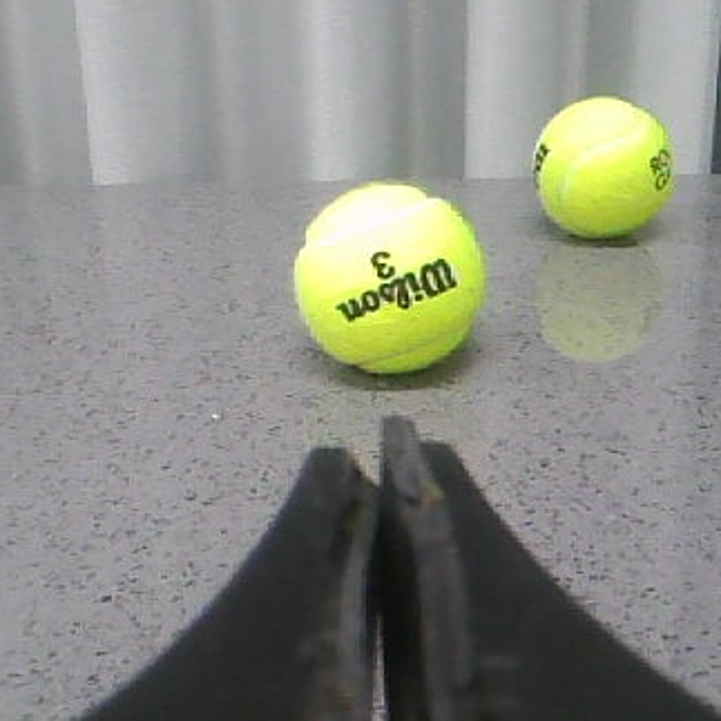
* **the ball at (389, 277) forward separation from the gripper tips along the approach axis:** 23.7cm.
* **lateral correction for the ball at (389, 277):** Right: 0.9cm.
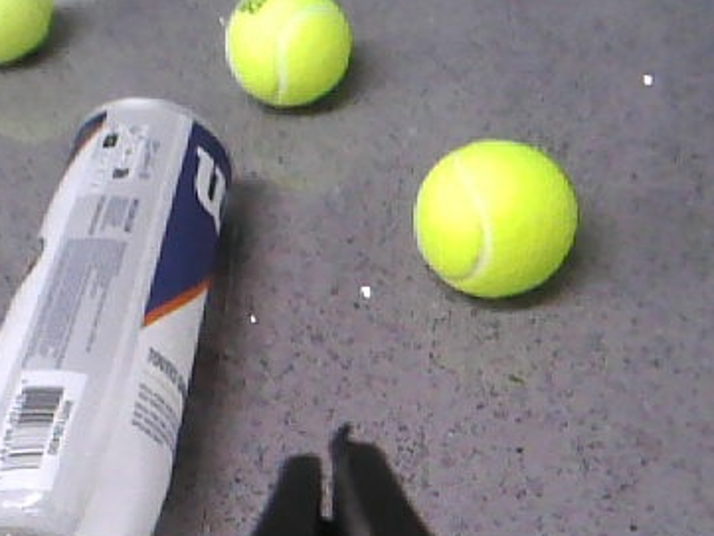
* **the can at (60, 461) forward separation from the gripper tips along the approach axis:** 16.9cm.
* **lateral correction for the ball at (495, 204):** Right: 6.8cm.
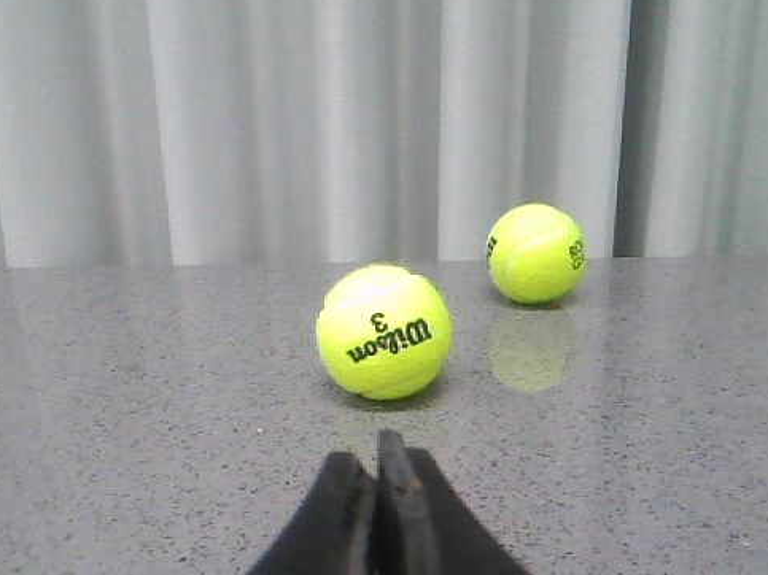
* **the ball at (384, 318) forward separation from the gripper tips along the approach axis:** 24.1cm.
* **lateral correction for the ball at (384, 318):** Right: 0.9cm.
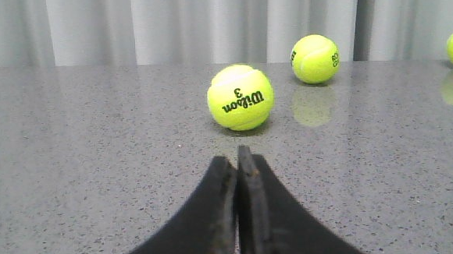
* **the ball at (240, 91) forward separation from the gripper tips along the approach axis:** 24.0cm.
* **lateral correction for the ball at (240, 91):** Right: 0.9cm.
